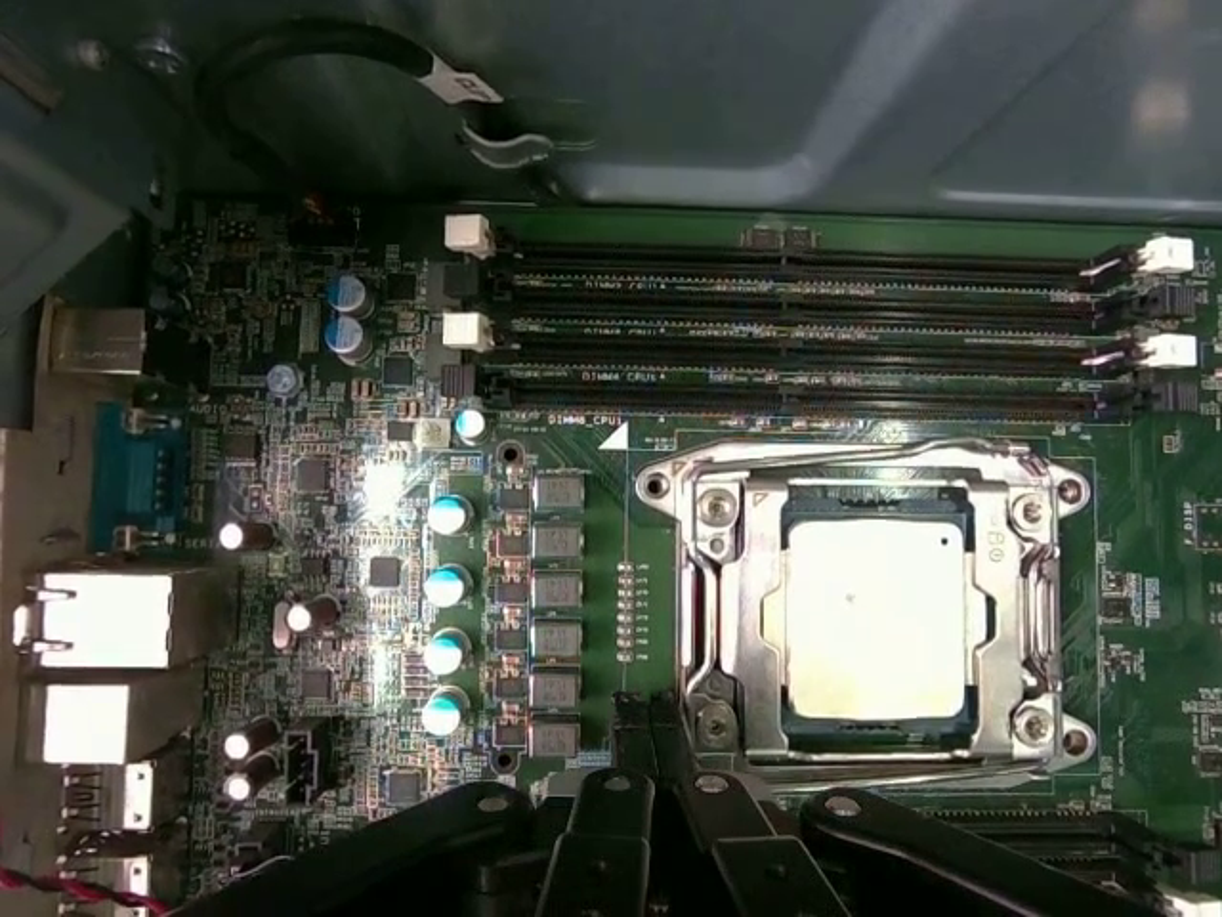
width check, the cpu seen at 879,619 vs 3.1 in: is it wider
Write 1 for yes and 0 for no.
0
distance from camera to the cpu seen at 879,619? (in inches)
6.4
